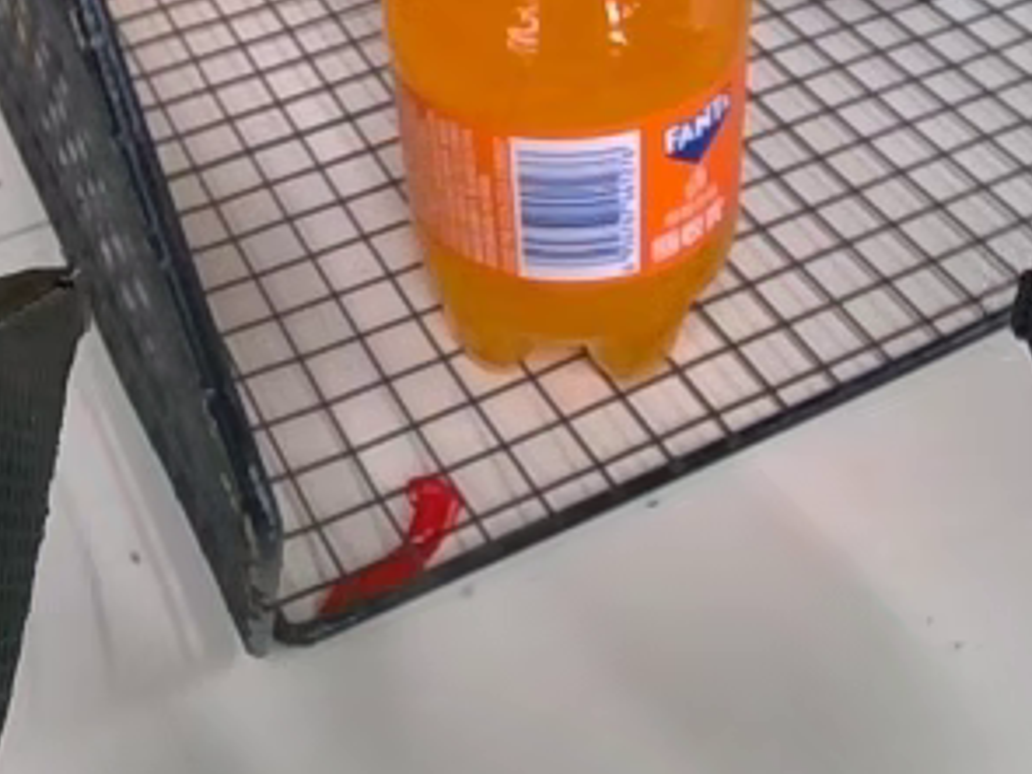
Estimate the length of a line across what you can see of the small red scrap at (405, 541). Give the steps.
True size ≈ 2.6 cm
Edges: (362, 600), (448, 484)
Apparent size = sqrt((448 - 362)^2 + (600 - 484)^2) = 144 px
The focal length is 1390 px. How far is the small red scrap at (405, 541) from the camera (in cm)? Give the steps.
Depth = focal length * true size / apparent size = 1390 * 2.6 / 144 = 25.1 cm
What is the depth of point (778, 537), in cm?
24.1
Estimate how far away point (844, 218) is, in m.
0.298
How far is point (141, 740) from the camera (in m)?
0.219
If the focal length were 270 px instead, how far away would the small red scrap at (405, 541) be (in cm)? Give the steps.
Depth = focal length * true size / apparent size = 270 * 2.6 / 144 = 4.9 cm
